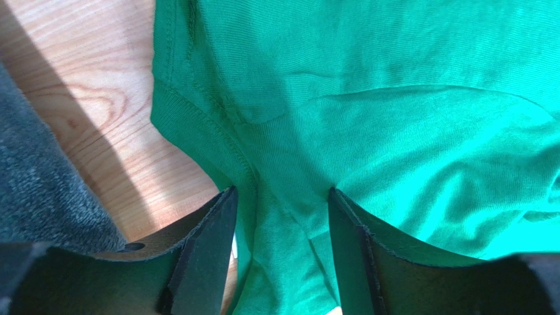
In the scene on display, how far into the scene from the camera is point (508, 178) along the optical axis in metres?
0.150

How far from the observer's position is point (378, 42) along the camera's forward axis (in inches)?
4.65

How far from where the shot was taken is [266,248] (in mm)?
156

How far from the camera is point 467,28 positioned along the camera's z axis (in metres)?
0.115

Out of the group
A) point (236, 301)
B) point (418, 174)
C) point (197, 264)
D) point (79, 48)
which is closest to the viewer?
point (197, 264)

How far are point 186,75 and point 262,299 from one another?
0.136m

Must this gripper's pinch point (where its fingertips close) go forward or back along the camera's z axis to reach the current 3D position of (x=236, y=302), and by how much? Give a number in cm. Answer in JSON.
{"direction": "forward", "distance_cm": 3.4}

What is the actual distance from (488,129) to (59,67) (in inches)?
7.66

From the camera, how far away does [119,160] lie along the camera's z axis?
13.6 centimetres

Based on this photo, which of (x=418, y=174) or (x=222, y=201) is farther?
(x=418, y=174)

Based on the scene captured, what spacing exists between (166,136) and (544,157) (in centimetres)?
19.2

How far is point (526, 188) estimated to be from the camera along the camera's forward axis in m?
0.148

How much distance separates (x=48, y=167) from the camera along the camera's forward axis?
0.327ft

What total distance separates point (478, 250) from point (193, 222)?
0.165 meters

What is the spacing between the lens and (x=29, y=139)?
3.75 inches

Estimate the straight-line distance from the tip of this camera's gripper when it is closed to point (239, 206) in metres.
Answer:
0.023

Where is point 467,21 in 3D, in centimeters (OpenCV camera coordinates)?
(7.4, -5.6, 11.4)

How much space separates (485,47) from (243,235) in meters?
0.148

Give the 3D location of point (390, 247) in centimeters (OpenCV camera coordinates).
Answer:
(2.9, 2.4, 7.6)

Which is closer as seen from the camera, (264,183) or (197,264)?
(197,264)

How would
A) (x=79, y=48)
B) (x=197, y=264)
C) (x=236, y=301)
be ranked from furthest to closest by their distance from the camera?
(x=236, y=301) → (x=79, y=48) → (x=197, y=264)

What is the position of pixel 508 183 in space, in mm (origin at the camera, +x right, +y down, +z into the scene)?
(120, 13, 150)

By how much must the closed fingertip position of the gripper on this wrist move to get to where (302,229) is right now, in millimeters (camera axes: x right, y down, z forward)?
(11, 18, 6)

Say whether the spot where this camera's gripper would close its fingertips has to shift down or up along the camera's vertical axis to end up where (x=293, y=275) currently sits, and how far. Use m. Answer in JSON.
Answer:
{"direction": "down", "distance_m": 0.048}

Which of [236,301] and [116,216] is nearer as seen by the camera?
[116,216]

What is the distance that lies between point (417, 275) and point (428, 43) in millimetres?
103

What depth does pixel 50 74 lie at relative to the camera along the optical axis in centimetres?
11.4
